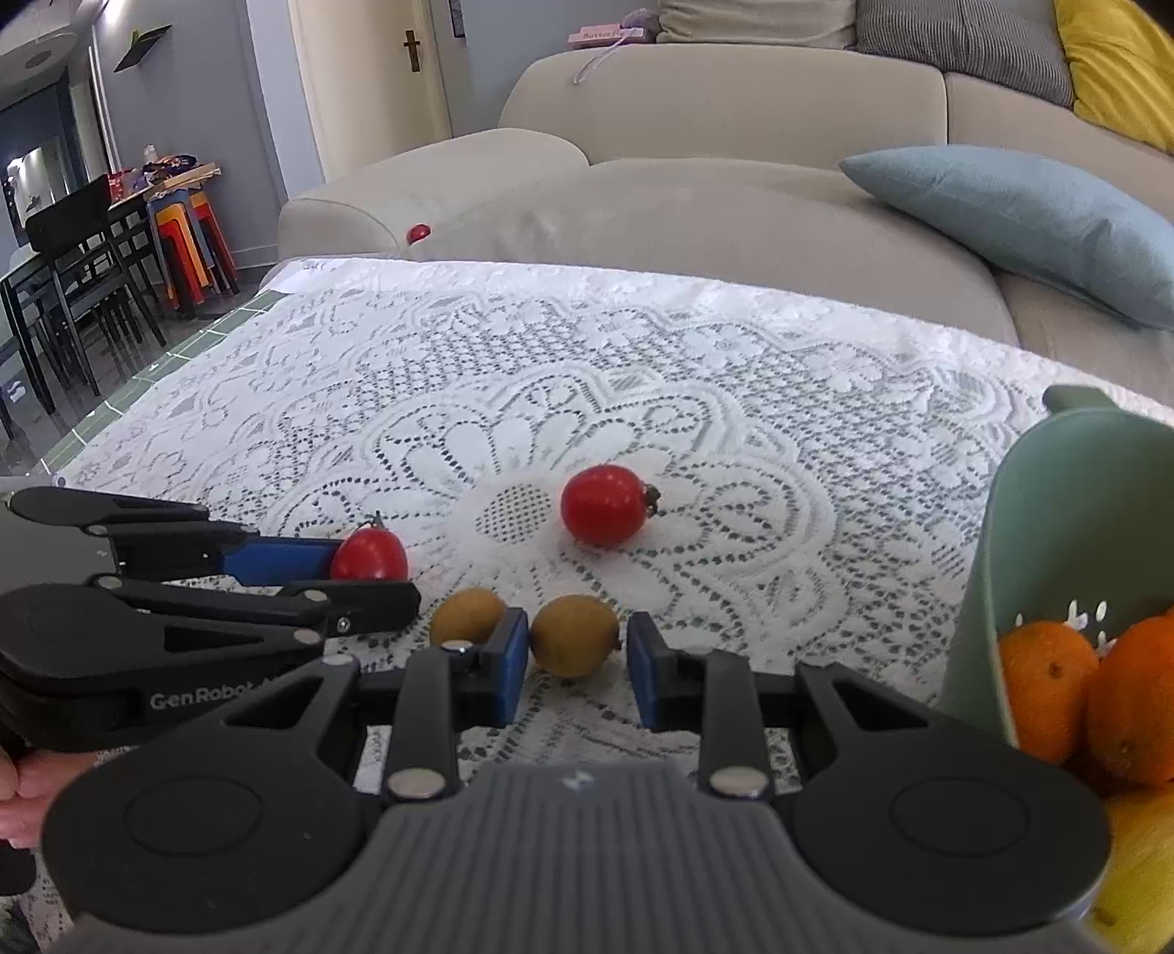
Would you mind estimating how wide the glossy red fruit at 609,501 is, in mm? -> roughly 32 millimeters
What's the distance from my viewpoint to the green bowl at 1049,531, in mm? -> roughly 128 millimeters
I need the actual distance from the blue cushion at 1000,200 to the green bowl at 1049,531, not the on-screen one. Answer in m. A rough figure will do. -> roughly 0.50 meters
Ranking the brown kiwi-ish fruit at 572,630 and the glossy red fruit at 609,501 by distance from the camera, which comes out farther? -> the glossy red fruit
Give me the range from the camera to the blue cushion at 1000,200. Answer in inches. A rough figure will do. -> roughly 15 inches
